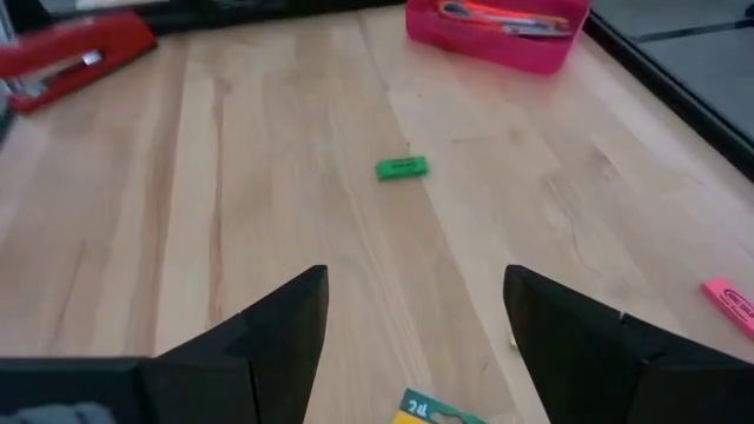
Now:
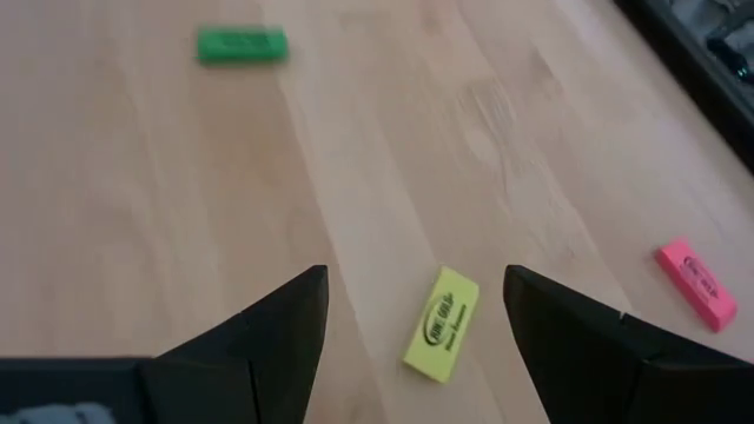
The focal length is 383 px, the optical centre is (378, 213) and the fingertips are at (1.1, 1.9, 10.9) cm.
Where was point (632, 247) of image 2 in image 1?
[680, 283]
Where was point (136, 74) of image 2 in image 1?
[348, 189]
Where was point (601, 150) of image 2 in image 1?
[652, 212]
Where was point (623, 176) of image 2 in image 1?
[672, 231]
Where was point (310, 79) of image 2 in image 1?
[442, 183]
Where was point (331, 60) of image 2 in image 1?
[454, 170]
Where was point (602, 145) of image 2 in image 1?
[653, 209]
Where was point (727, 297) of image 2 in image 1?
out of view
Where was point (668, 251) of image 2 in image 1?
[710, 285]
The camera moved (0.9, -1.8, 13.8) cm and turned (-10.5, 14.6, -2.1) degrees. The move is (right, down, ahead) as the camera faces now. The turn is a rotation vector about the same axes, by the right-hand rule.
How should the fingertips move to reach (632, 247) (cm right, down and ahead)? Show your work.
Match in image 1: (680, 283)
Lens distortion: small
Corrected for the turn = (680, 283) rotated by (10.5, -14.6, 2.1) degrees = (541, 215)
Shift in x = 541 - 632 = -91 px
Pixels from centre = 541 - 378 = 163 px
Depth = (focal length * move right - pixels from centre * move ahead) / shift = (383 * 0.9 - 163 * 13.8) / (-91) = (344.7 - 2249.4) / (-91) = -1904.7 / (-91) = 20.9 cm
Right of the camera = (x - centre x) * depth / focal length = (632 - 378) * 20.9 / 383 = 13.9 cm
Down from the camera = (y - centre y) * depth / focal length = (247 - 213) * 20.9 / 383 = 1.9 cm
From the fingertips = (right, down, depth) - fingertips = (13.9, 1.9, 20.9) - (1.1, 1.9, 10.9) = (12.8, 0.0, 10.0) cm
Between the fingers? no
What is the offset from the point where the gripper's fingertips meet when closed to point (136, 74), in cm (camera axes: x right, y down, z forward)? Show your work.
Match in image 1: (348, 189)
Lens distortion: small
Corrected for the turn = (348, 189) rotated by (10.5, -14.6, 2.1) degrees = (245, 110)
Shift in x = 245 - 136 = 109 px
Pixels from centre = 245 - 378 = -133 px
Depth = (focal length * move right - pixels from centre * move ahead) / shift = (383 * 0.9 - (-133) * 13.8) / 109 = (344.7 - (-1835.4)) / 109 = 2180.1 / 109 = 20.0 cm
Right of the camera ≈ -12.8 cm
Down from the camera ≈ -7.4 cm
From the fingertips = (right, down, depth) - fingertips = (-12.8, -7.4, 20.0) - (1.1, 1.9, 10.9) = (-13.9, -9.3, 9.1) cm
Between the fingers? no
